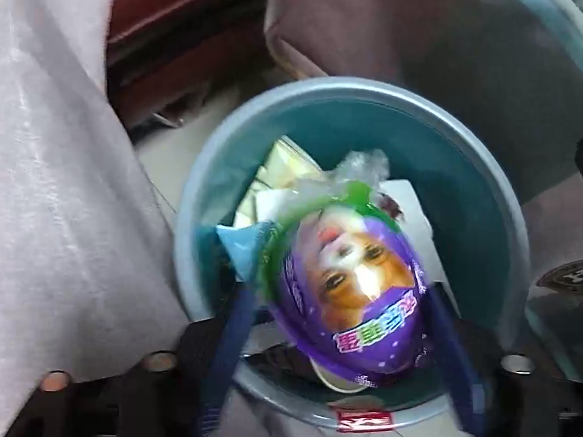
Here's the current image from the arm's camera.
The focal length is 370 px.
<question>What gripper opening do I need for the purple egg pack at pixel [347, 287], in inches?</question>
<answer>2 inches</answer>
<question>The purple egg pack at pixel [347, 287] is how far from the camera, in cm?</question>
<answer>10 centimetres</answer>
